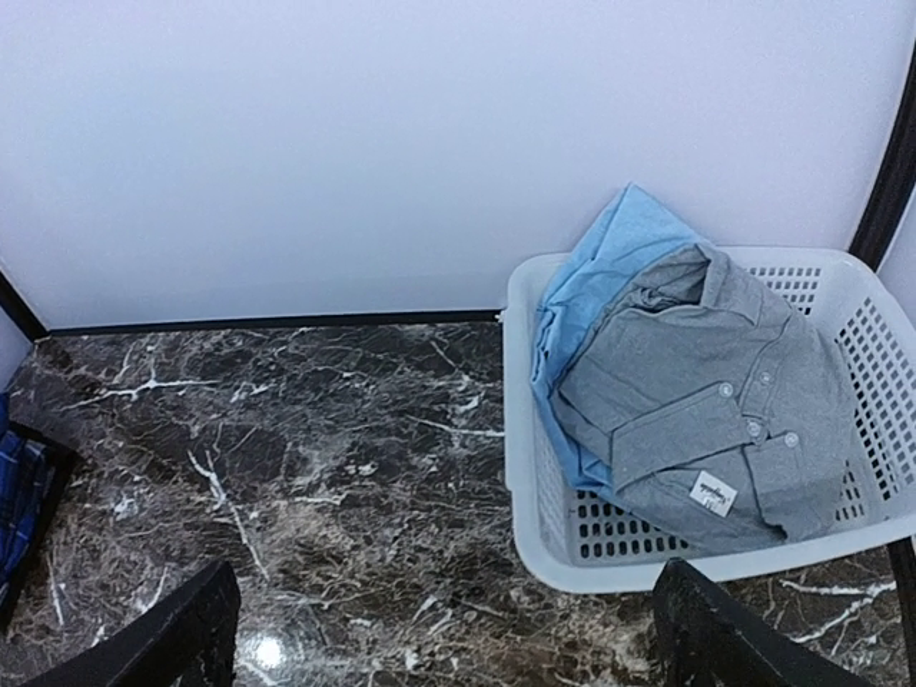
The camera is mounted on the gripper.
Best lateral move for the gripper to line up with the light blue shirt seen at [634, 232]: right.
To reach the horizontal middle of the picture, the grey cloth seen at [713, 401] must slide left.
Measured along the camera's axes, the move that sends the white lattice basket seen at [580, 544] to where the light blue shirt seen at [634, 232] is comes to 44 mm to the right, 229 mm up and 16 mm forward.
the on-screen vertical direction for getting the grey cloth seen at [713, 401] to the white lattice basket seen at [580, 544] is down
